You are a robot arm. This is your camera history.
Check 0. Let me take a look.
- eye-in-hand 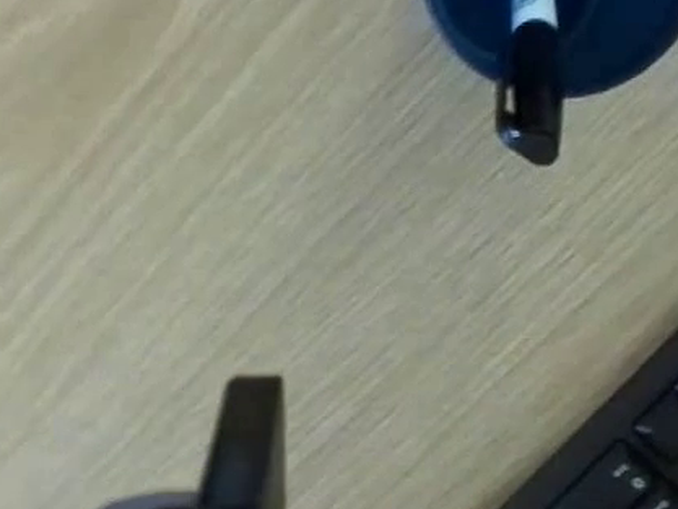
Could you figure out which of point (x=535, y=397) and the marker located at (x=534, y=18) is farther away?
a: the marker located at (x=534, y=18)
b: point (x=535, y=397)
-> b: point (x=535, y=397)
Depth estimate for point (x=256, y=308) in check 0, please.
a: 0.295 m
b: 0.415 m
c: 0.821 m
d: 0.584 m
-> b: 0.415 m
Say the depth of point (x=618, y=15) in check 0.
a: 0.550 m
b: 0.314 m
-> b: 0.314 m
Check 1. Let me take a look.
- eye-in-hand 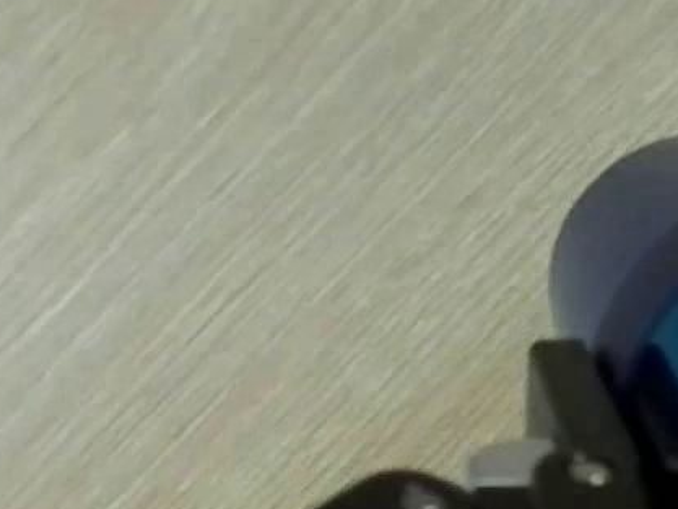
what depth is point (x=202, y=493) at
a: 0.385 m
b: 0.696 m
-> a: 0.385 m
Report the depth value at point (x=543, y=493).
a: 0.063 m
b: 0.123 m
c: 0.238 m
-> b: 0.123 m
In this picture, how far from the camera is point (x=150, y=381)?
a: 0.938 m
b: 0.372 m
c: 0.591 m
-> b: 0.372 m
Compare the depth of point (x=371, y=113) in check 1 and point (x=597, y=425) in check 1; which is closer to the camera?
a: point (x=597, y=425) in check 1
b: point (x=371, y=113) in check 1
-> a: point (x=597, y=425) in check 1
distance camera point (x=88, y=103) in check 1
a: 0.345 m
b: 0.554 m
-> a: 0.345 m
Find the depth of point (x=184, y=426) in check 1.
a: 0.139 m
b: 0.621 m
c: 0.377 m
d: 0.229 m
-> c: 0.377 m
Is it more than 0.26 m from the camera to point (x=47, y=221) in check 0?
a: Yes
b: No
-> a: Yes
